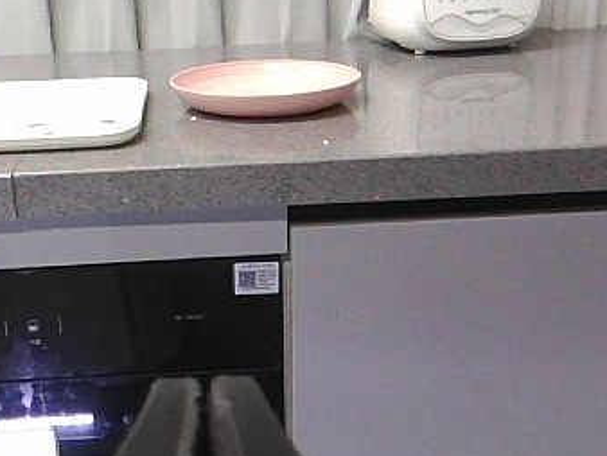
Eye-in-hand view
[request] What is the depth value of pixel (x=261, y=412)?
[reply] About 10.4 centimetres
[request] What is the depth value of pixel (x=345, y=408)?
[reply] About 83.8 centimetres
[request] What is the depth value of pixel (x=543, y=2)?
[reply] About 136.5 centimetres
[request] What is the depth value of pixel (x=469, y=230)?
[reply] About 78.7 centimetres
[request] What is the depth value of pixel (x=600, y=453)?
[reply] About 88.8 centimetres
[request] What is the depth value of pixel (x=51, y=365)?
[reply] About 79.0 centimetres
